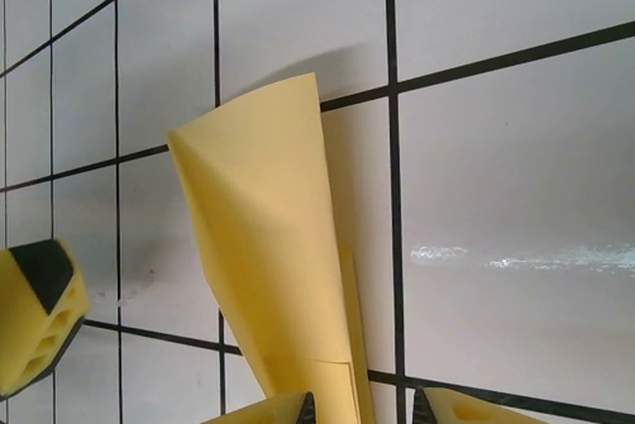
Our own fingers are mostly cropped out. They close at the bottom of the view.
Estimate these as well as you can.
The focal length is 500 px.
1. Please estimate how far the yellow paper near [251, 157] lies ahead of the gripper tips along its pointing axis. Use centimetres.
12.2
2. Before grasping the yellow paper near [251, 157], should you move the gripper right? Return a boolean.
false
